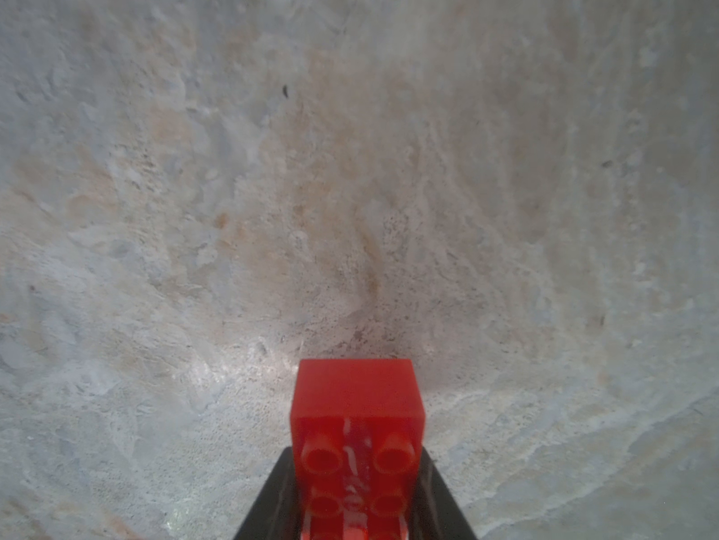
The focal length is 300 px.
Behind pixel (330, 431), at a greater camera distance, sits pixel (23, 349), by 3.6 cm.
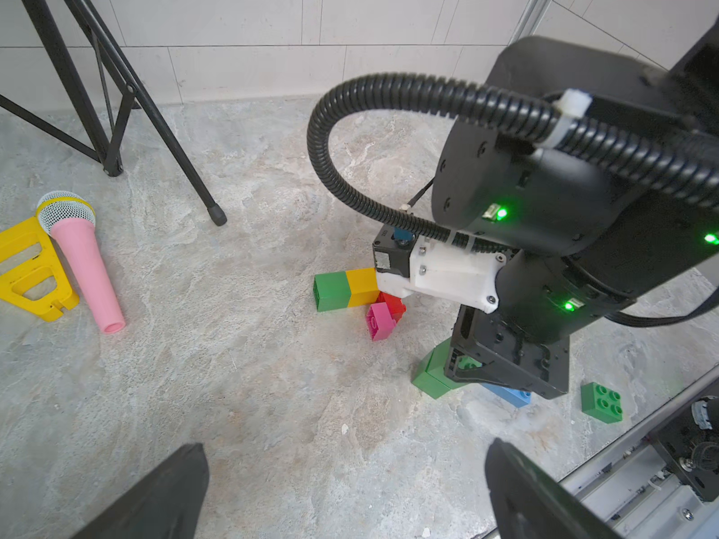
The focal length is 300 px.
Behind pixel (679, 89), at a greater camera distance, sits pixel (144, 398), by 15.1 cm.
